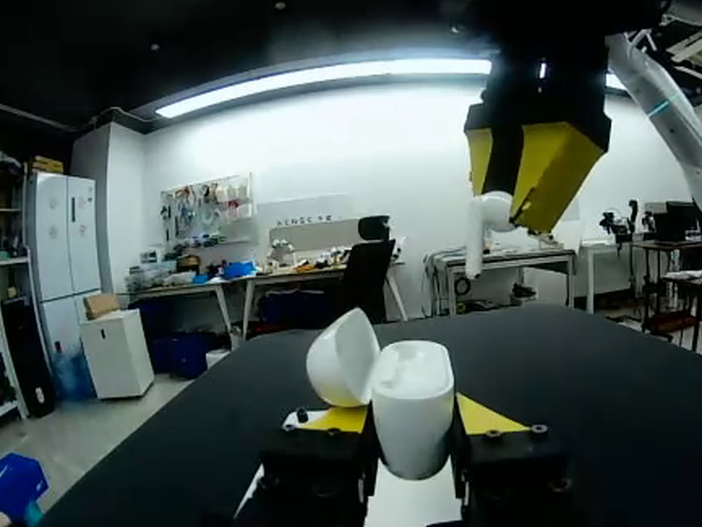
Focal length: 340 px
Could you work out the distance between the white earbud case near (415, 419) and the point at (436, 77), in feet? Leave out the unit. 11.7
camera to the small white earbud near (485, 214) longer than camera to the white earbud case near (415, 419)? yes
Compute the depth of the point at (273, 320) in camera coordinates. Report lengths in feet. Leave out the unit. 8.8
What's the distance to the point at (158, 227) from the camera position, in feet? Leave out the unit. 11.1
